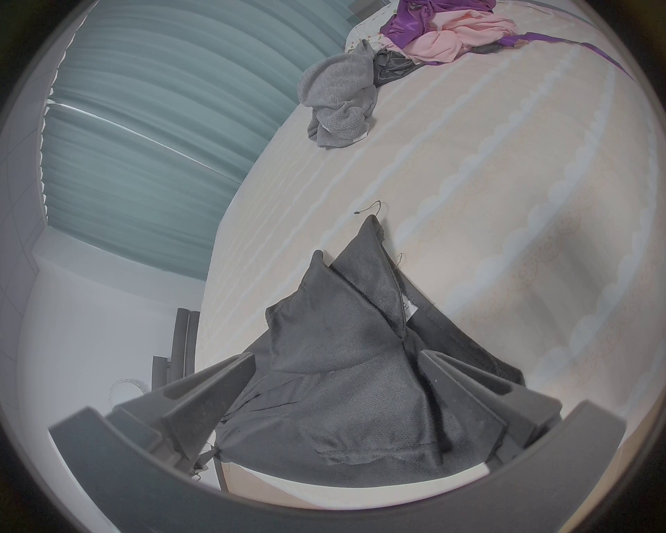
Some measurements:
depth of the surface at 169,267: 180.1 cm
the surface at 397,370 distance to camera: 11.4 cm
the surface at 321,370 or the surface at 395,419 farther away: the surface at 321,370
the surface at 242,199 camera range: 84.3 cm
